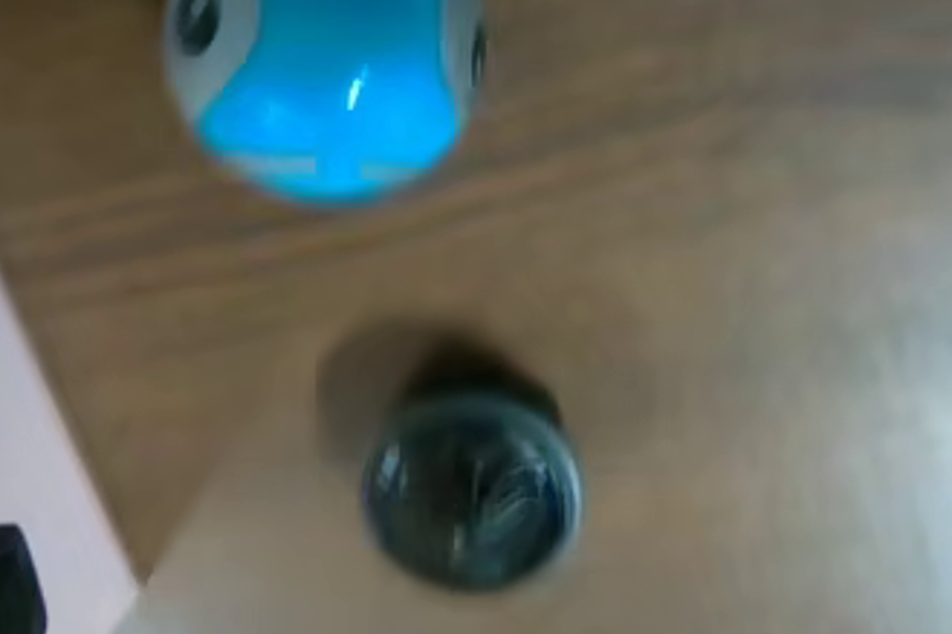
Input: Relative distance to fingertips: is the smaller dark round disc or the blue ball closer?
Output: the blue ball
